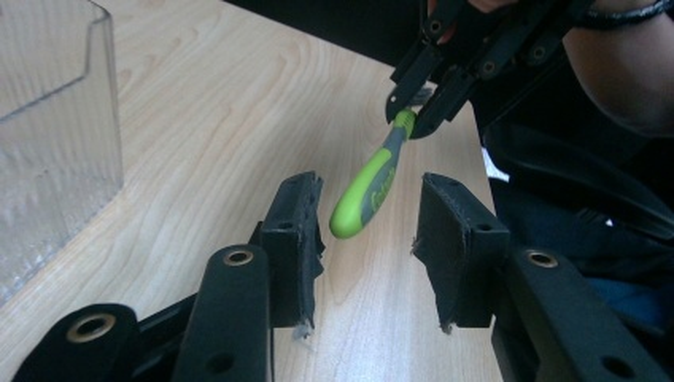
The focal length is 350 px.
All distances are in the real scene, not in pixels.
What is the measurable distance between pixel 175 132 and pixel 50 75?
0.291ft

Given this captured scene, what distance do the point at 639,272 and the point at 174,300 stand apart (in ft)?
1.48

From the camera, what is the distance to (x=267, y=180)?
258mm

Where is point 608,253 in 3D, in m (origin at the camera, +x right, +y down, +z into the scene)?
(0.297, 0.068, 0.375)

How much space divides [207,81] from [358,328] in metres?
0.26

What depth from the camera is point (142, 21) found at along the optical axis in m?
0.37

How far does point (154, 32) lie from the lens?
1.178 ft

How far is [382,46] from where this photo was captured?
0.51 metres

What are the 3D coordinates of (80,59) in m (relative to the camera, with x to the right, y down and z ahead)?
(-0.126, -0.065, 0.168)

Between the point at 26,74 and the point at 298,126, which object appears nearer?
the point at 26,74

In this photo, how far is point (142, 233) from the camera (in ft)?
0.65

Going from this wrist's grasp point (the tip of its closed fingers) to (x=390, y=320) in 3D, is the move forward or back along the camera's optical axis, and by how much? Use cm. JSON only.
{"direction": "forward", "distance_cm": 9.5}

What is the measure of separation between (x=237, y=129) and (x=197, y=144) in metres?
0.04

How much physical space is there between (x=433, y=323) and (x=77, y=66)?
0.799ft

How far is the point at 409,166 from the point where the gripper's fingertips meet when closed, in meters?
0.22

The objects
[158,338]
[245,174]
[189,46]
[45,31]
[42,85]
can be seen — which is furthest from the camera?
[189,46]

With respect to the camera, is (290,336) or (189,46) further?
(189,46)

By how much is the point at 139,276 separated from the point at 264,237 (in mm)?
144

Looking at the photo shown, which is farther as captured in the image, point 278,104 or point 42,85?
point 278,104

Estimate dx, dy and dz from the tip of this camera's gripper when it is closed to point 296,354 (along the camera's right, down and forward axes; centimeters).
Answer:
(-3.1, 7.7, 6.5)

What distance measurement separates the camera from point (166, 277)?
0.609ft

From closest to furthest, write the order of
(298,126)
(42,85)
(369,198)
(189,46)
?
1. (369,198)
2. (42,85)
3. (298,126)
4. (189,46)

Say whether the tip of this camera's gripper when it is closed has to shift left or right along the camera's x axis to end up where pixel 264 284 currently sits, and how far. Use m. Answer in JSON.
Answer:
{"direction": "left", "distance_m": 0.023}

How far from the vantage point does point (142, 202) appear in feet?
0.70

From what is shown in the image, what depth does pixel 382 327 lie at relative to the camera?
20.4 centimetres

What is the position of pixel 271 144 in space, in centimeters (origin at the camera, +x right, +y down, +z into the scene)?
(-5.5, -4.0, 28.9)

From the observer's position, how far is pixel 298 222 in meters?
0.08
